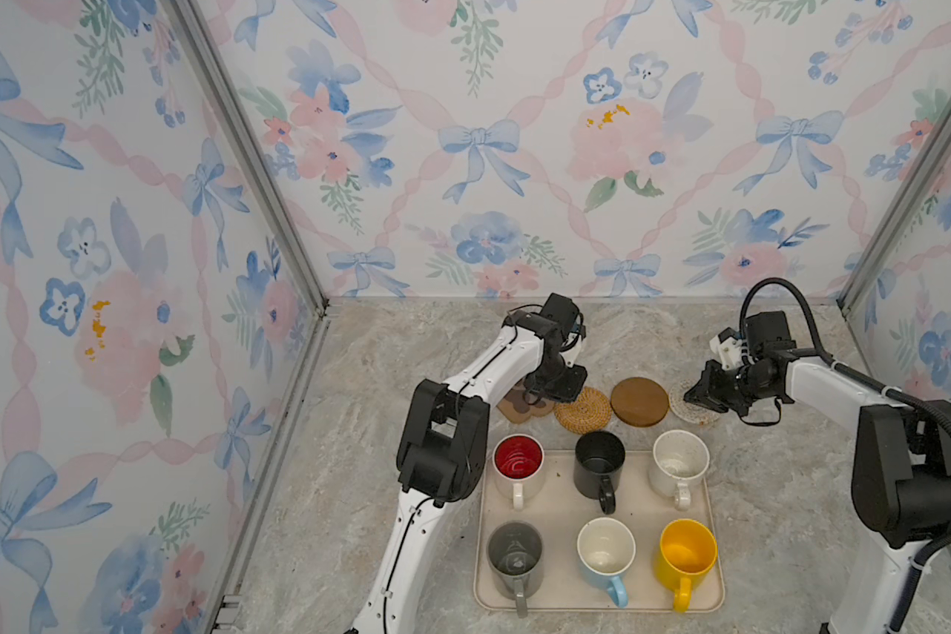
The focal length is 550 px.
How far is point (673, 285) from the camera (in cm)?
124.8
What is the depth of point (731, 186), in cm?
105.3
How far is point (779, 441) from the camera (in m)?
1.012
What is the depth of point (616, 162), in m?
1.012
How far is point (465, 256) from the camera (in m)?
1.177
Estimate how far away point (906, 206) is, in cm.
103.6
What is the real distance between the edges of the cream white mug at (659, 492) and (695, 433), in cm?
11.6
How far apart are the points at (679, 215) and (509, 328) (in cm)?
50.7
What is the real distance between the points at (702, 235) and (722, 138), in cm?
20.9
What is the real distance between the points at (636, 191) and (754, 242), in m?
0.287
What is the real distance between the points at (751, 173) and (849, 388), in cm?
54.7
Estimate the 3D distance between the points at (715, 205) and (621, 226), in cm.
18.6
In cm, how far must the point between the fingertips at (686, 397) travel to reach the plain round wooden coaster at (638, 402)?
9.9
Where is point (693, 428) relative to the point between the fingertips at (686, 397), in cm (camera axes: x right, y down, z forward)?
1.9, 6.0, 2.7
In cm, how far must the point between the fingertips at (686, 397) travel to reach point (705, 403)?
8.0
